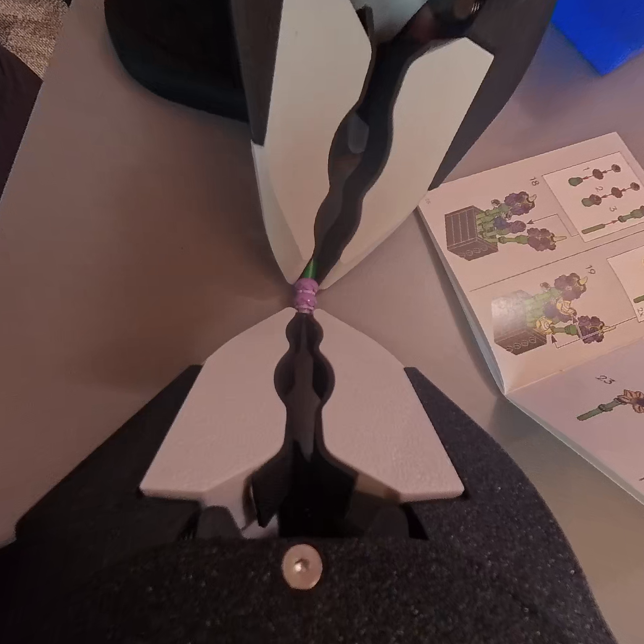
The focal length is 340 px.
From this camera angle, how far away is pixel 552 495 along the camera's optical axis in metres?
0.143

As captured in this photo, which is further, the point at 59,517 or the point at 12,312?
the point at 12,312

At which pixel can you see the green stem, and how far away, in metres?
(311, 268), 0.141 metres

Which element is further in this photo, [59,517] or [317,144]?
[317,144]

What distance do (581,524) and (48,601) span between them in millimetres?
180

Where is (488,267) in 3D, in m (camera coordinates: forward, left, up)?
(0.159, -0.075, 0.024)

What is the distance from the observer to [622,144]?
0.611 feet

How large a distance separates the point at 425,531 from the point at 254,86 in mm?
113

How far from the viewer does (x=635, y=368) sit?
0.145 m

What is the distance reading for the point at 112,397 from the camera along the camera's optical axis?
0.430ft

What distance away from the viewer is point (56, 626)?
0.135ft

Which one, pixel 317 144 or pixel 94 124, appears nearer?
pixel 317 144

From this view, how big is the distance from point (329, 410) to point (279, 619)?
42mm

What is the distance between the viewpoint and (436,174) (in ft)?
0.404

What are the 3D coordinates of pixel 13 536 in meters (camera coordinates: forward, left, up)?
(0.116, 0.113, -0.078)

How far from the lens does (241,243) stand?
15.2 centimetres

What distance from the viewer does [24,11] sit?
0.971 meters

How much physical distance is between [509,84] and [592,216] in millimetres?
96
